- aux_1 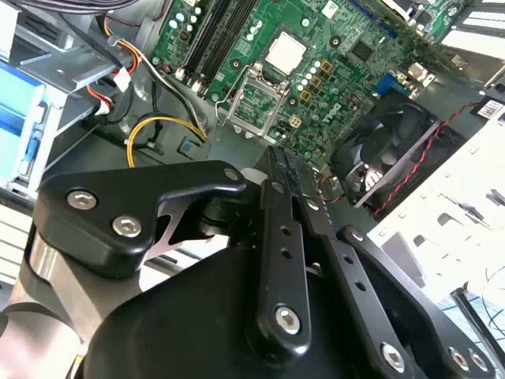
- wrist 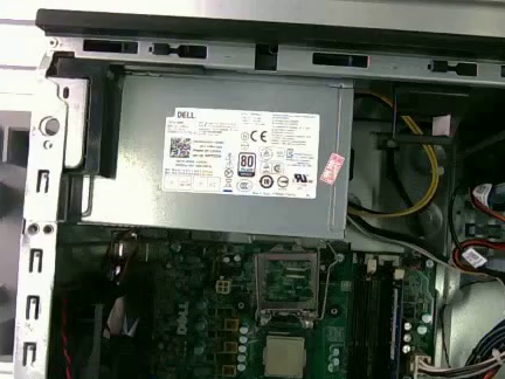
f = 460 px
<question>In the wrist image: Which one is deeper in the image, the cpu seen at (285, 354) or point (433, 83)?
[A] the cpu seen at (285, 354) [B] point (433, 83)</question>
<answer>A</answer>
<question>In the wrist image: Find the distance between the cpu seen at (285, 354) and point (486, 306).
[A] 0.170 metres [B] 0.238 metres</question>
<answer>A</answer>
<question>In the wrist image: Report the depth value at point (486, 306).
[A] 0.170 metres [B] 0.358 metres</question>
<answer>B</answer>
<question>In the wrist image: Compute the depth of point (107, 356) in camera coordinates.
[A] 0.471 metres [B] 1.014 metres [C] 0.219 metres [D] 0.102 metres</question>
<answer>C</answer>
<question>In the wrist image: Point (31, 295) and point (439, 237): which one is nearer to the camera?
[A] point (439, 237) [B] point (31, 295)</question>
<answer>B</answer>
